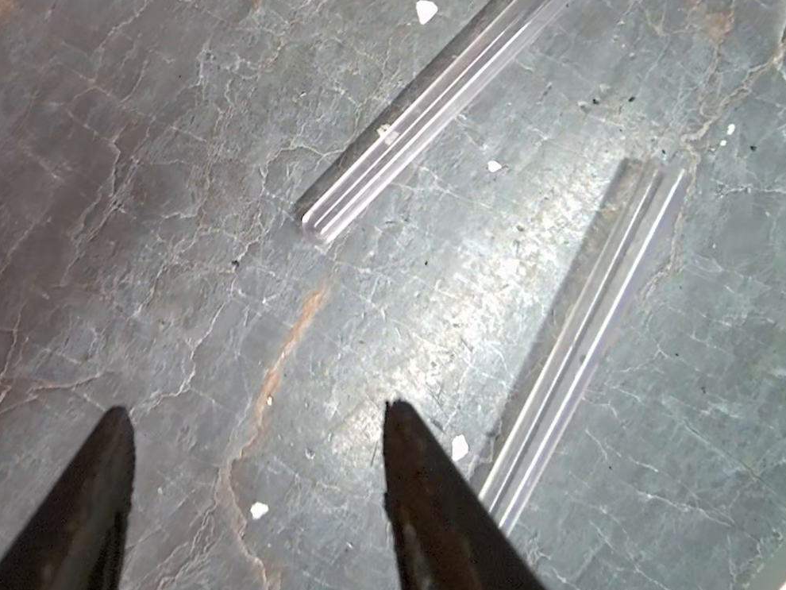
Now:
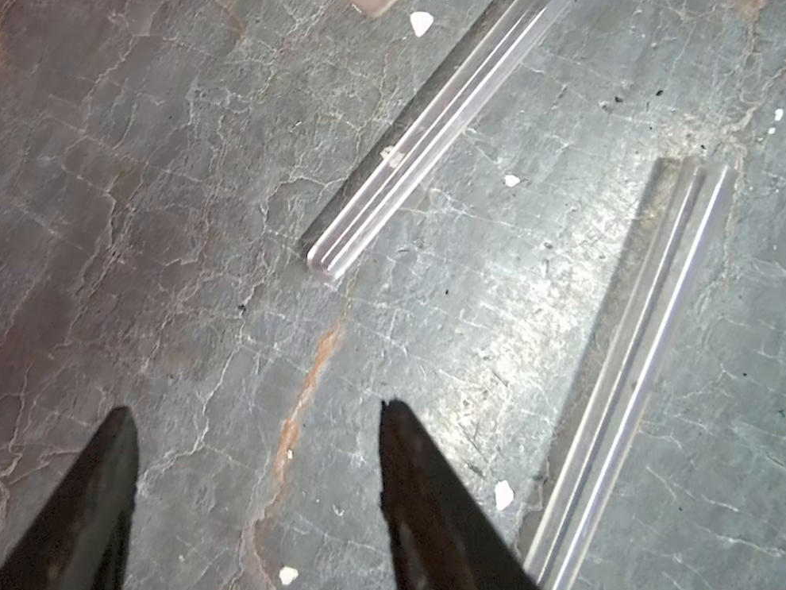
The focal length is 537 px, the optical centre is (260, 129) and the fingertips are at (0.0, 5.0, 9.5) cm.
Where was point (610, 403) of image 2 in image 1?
[560, 372]
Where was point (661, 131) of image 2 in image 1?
[629, 134]
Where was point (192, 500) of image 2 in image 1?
[174, 438]
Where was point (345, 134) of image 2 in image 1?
[346, 109]
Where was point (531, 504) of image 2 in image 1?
[483, 457]
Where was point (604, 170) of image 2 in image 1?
[576, 164]
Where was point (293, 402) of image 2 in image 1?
[276, 353]
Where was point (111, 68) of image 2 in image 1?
[125, 22]
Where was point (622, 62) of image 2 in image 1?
[602, 67]
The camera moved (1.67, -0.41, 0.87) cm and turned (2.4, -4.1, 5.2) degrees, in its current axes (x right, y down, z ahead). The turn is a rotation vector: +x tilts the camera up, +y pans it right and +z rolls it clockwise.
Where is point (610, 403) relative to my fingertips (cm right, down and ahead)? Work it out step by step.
Same point in image 1: (560, 372)
Lens distortion: small, but non-square pixels can throw off triangulation
Depth ≈ 18.7 cm
Right of the camera ≈ 12.2 cm
Down from the camera ≈ 9.0 cm
Offset = (right, down, depth) − fingertips = (12.2, 9.0, 18.7) − (0.0, 5.0, 9.5) = (12.2, 4.0, 9.2) cm
Between the fingers? no
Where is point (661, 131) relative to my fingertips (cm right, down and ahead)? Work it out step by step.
Same point in image 1: (629, 134)
Lens distortion: small
Corrected for the turn = (629, 134) rotated by (-2.4, 4.1, -5.2) degrees = (688, 120)
Parallax in x = 688 − 661 = 27 px
Pixels from centre = 688 − 260 = 428 px
Depth = (focal length × move right − pixels from centre × move ahead) ÷ parallax = (537 × 1.67 − 428 × 0.87) ÷ 27 = (896.79 − 372.36) ÷ 27 = 524.43 ÷ 27 = 19.4 cm
Right of the camera = (x − centre x) × depth ÷ focal length = (661 − 260) × 19.4 ÷ 537 = 14.5 cm
Down from the camera = (y − centre y) × depth ÷ focal length = (131 − 129) × 19.4 ÷ 537 = 0.1 cm
Offset = (right, down, depth) − fingertips = (14.5, 0.1, 19.4) − (0.0, 5.0, 9.5) = (14.5, -4.9, 9.9) cm
Between the fingers? no
